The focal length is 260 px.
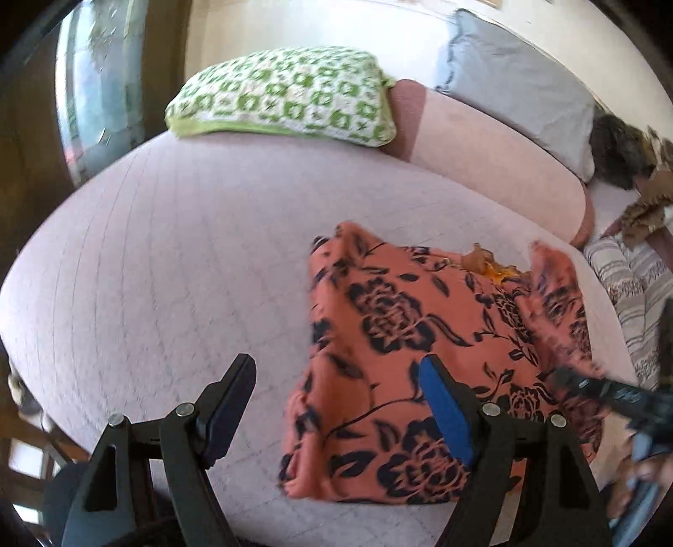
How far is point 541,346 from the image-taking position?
21.9cm

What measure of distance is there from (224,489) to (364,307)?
17.3 centimetres

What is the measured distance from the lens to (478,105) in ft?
1.65

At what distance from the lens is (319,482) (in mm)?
116

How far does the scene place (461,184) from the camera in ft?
1.87

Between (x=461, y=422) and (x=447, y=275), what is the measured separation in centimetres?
22.1

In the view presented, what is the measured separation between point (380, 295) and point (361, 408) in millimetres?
103

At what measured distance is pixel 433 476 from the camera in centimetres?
13.0

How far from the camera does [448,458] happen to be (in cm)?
13.9

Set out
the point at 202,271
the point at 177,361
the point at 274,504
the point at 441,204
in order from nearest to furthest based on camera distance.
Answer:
the point at 274,504 → the point at 177,361 → the point at 202,271 → the point at 441,204

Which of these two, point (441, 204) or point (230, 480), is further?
point (441, 204)

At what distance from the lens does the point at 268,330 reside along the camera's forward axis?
0.20 m

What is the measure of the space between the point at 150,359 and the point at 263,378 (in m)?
0.09

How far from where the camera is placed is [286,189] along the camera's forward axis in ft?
1.15

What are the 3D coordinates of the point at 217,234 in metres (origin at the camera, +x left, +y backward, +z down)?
(0.134, -0.259, -0.061)

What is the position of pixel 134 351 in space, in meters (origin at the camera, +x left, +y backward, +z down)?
(0.163, -0.154, 0.050)

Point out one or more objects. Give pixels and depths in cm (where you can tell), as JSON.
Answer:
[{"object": "pale quilted couch seat", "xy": [189, 260], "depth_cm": 22.7}, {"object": "window", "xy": [97, 84]}, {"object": "grey pillow", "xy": [517, 92]}, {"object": "pink bolster", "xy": [497, 150], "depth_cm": 50.3}]

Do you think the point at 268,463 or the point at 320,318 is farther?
the point at 320,318
